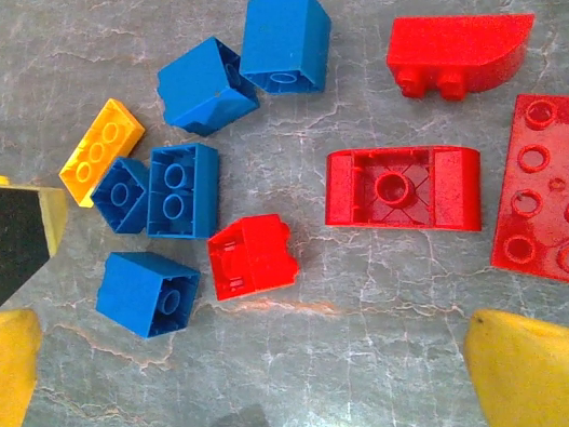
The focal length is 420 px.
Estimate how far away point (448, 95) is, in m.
0.17
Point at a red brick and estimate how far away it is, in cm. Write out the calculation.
Position in the image: (253, 256)
Endpoints: (243, 217), (260, 292)
Apparent span = sqrt((260 - 243)**2 + (292 - 217)**2) = 77 px
Physical span ~ 3.2 cm
Depth = focal length * physical span / apparent span = 420 * 3.2 / 77 = 17.5 cm
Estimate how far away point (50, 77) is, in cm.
32.2
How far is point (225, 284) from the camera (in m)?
0.21
